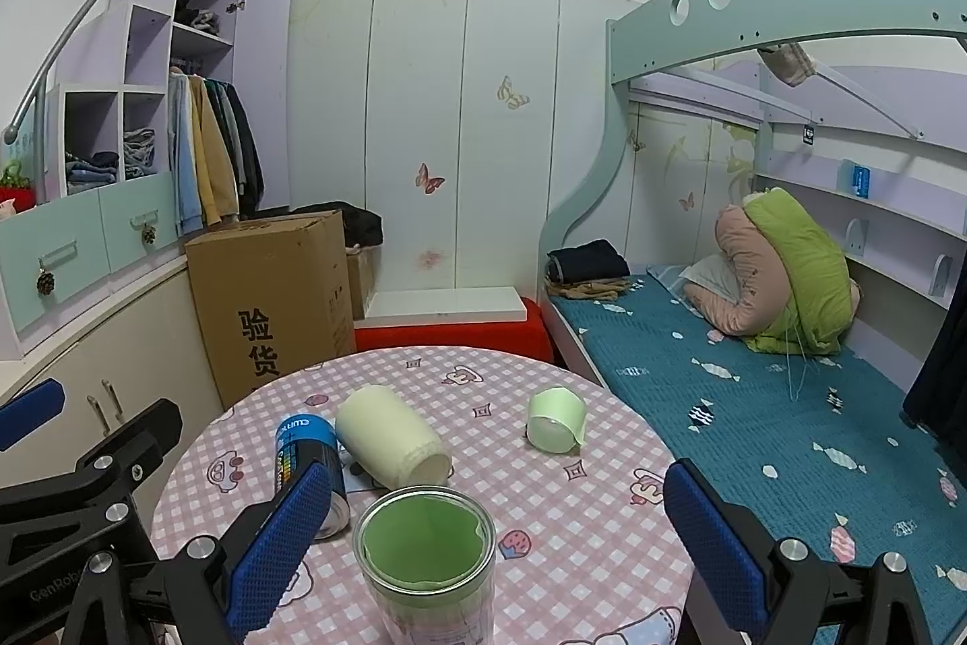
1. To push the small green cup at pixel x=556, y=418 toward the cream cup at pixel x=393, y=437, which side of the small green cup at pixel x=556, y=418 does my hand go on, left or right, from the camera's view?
right
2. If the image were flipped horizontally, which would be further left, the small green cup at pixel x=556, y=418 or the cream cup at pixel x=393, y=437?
the small green cup
